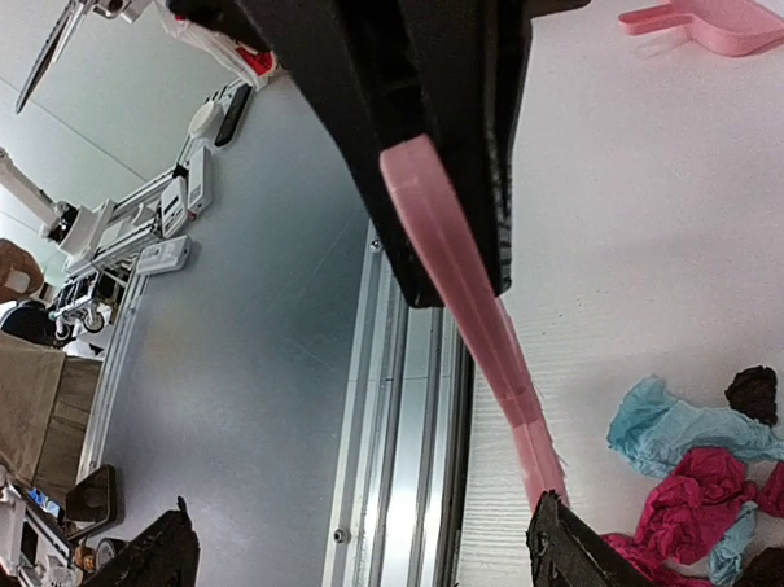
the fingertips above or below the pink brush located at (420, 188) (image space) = below
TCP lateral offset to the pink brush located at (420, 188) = 0.4 in right
